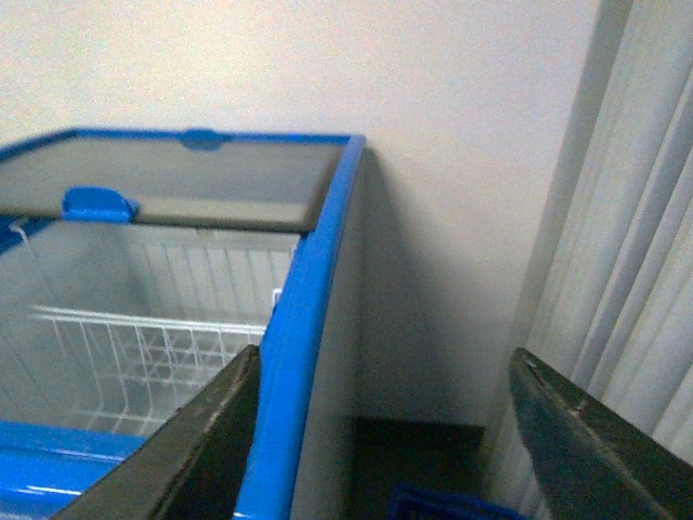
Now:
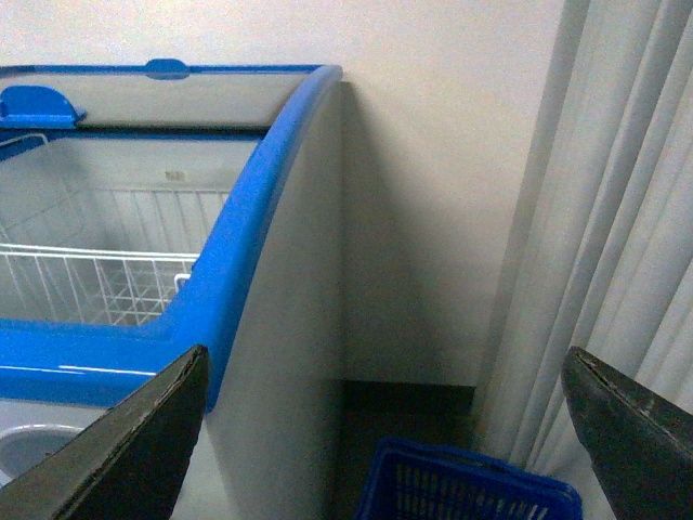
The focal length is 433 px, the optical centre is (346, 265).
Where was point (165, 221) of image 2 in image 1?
[191, 270]
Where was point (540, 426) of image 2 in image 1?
hidden
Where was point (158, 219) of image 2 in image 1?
[184, 268]
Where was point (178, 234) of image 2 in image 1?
[203, 282]
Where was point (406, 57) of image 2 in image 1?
[427, 126]
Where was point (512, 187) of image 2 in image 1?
[526, 245]
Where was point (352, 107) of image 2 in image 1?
[374, 169]
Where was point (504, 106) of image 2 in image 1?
[519, 171]
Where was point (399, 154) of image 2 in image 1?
[417, 212]
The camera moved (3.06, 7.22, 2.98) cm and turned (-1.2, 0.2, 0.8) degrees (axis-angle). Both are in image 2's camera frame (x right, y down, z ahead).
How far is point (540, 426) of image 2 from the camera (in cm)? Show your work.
Same point in image 1: hidden, so can't triangulate
Estimated depth: about 65.4 cm
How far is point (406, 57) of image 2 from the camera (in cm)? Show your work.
Same point in image 1: (427, 126)
Lens distortion: small
Without the rotation = (427, 126) rotated by (1.2, -0.2, -0.8) degrees = (424, 115)
Shift in y = 115 - 57 = 58 px
Pixels from centre = 115 - 265 = -150 px
Depth = (focal length * move down - pixels from centre * move ahead) / shift = (433 * 7.22 - (-150) * 2.98) / 58 = (3126.26 - (-447)) / 58 = 3573.26 / 58 = 61.6 cm
